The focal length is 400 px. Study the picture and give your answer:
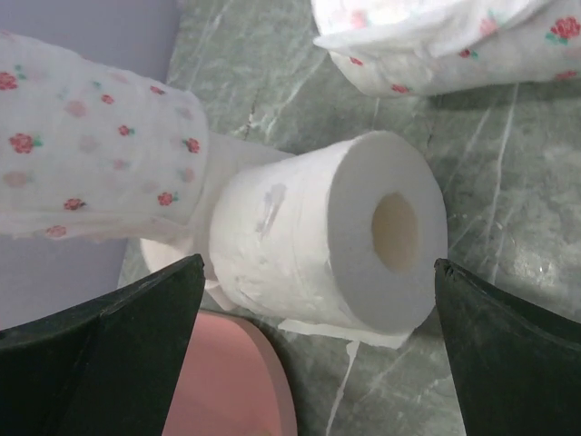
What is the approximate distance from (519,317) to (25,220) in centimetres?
22.2

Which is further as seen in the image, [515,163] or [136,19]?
[136,19]

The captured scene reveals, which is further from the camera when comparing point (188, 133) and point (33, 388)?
point (188, 133)

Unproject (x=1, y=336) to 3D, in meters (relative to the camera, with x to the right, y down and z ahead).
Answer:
(-0.055, 0.023, 0.082)

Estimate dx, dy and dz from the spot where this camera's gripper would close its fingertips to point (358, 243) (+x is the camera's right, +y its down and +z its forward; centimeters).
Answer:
(2.0, -0.6, 2.4)

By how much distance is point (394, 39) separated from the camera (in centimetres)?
16.3

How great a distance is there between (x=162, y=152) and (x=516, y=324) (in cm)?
21.0

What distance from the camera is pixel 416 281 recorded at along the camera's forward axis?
0.20 metres

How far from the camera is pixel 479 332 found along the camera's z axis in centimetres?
9.8

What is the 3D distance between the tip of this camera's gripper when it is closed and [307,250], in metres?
0.02

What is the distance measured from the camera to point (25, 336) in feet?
0.26

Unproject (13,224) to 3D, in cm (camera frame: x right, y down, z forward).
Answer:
(-13.7, 0.3, 20.9)

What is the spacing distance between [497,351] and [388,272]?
9.8 centimetres

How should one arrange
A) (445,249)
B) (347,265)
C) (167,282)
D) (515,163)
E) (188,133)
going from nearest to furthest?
(167,282) < (347,265) < (515,163) < (445,249) < (188,133)

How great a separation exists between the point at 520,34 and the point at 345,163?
0.08 metres

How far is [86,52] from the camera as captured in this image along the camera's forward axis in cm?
61.9

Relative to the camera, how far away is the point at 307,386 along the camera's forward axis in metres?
0.31

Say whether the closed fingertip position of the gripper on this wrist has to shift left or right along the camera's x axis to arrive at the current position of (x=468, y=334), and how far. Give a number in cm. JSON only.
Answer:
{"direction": "right", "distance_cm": 4.0}

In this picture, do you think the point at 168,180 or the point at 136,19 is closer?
the point at 168,180

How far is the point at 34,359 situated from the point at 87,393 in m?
0.02

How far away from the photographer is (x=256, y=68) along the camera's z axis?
0.42m

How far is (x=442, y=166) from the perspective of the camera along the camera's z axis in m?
0.23

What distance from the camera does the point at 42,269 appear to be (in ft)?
2.21

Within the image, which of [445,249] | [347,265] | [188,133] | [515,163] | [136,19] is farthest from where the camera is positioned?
[136,19]

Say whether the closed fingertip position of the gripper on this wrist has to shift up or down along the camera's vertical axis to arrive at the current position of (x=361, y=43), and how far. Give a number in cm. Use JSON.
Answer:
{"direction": "up", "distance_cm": 9.8}

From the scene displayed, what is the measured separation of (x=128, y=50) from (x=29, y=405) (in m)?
0.68

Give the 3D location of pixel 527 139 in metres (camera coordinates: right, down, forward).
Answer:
(0.125, -0.041, 0.195)
